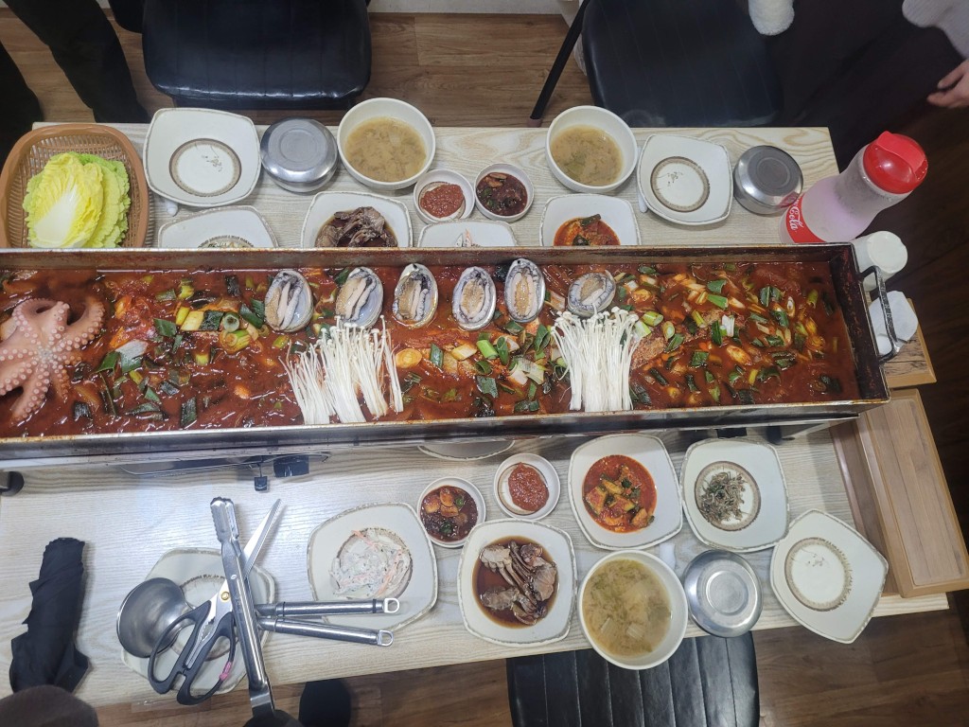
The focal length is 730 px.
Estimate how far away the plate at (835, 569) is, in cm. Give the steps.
Endpoints: (774, 545), (875, 608)
True size ≈ 15.7 cm
Apparent size = √((875 - 774)² + (608 - 545)²) = 119 px
Distance = focal length · true size / apparent size = 730 · 15.7 / 119 = 96.3 cm
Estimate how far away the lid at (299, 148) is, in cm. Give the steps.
Endpoints: (260, 152), (338, 152)
True size ≈ 10.7 cm
Apparent size = 338 - 260 = 78 px
Distance = focal length · true size / apparent size = 730 · 10.7 / 78 = 100.1 cm
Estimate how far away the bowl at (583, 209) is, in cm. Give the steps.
Endpoints: (539, 225), (638, 224)
True size ≈ 14.3 cm
Apparent size = √((638 - 539)² + (225 - 224)²) = 99 px
Distance = focal length · true size / apparent size = 730 · 14.3 / 99 = 105.4 cm
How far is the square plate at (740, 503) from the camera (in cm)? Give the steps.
Endpoints: (735, 439), (735, 552)
True size ≈ 15.1 cm
Apparent size = 552 - 439 = 113 px
Distance = focal length · true size / apparent size = 730 · 15.1 / 113 = 97.5 cm
